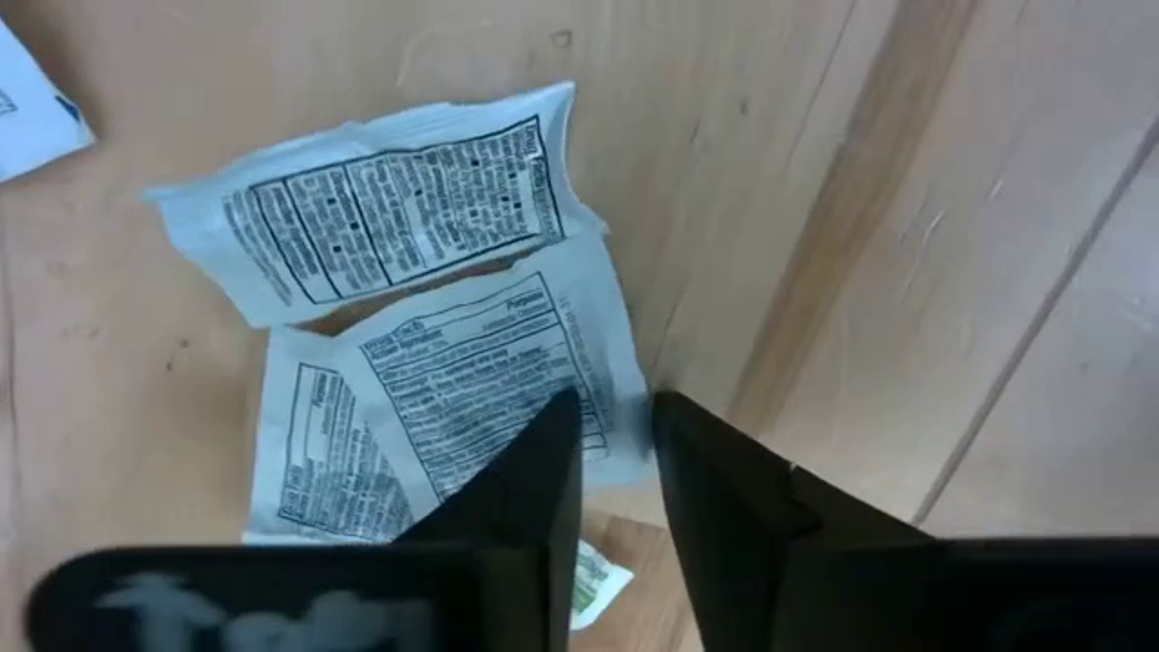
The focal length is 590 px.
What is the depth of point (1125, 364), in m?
0.111
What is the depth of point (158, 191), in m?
0.103
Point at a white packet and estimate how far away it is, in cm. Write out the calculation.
Location: (375, 205)
Edges: (354, 123), (404, 287)
Apparent size = √((404 − 354)² + (287 − 123)²) = 171 px
Real size ≈ 3.0 cm
Depth = focal length × real size ÷ apparent size = 590 × 3.0 ÷ 171 = 10.4 cm
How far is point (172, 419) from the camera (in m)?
0.123
